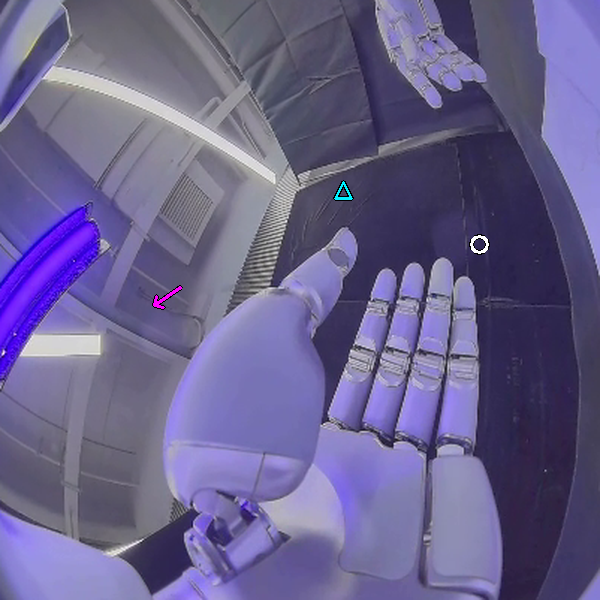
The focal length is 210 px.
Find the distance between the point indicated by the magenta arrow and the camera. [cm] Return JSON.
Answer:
{"estimate_cm": 138.7}
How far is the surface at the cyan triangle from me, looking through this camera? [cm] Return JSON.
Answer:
{"estimate_cm": 100.4}
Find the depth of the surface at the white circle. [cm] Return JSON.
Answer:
{"estimate_cm": 53.1}
